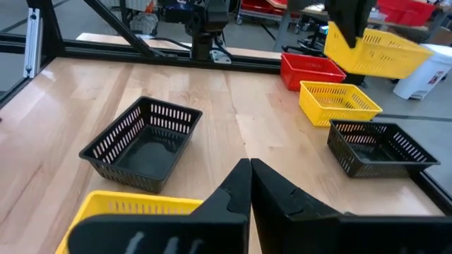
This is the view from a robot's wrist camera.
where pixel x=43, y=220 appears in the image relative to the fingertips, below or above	Below.
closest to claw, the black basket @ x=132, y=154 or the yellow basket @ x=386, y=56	The black basket.
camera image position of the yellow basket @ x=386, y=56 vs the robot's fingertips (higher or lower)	Higher.
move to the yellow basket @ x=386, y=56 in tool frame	24.7 cm to the right, 3.5 cm up and 28.9 cm forward.
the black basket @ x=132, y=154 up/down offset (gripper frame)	10.5 cm down.
